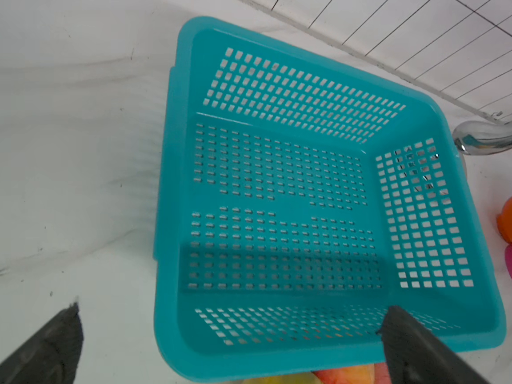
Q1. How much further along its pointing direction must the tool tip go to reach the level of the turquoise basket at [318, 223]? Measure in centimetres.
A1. 22.7 centimetres

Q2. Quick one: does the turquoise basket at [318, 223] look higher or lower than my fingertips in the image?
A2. Higher

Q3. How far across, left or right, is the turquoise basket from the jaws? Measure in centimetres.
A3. Right by 11.9 centimetres

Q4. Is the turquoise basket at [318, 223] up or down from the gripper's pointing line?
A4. Down

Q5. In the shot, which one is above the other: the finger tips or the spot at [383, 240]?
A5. The spot at [383, 240]

